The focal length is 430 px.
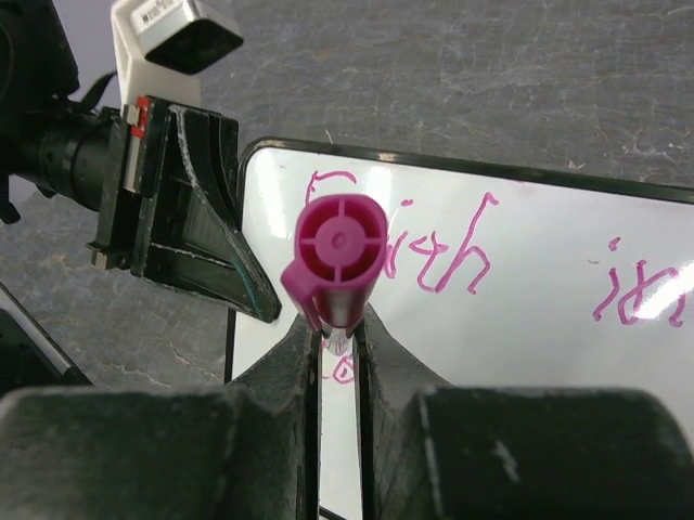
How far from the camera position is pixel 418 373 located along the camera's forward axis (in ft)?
0.28

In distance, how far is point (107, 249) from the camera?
0.23 m

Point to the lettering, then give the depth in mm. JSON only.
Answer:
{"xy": [461, 261], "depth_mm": 190}

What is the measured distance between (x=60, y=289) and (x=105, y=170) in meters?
0.30

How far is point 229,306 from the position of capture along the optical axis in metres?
0.25

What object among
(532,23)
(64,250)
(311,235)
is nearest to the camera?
(311,235)

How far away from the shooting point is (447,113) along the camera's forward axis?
0.42 meters

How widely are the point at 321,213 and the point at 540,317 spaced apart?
0.486ft

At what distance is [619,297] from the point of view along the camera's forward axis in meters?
0.16

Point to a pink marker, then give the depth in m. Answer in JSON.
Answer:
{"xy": [337, 255], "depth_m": 0.062}

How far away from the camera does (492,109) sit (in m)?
0.40

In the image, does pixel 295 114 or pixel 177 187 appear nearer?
pixel 177 187

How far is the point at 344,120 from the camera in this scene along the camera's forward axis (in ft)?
1.49

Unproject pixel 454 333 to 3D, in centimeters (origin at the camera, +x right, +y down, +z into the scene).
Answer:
(5.1, 3.3, 19.5)

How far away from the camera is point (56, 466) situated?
31mm

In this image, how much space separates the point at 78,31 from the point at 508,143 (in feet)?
1.97

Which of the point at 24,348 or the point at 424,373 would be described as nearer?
the point at 424,373

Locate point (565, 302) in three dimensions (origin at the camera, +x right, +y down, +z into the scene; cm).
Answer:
(9.0, 1.7, 17.3)

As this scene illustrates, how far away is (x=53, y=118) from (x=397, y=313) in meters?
0.22

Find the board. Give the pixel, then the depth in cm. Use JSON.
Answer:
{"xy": [521, 369], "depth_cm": 18.4}
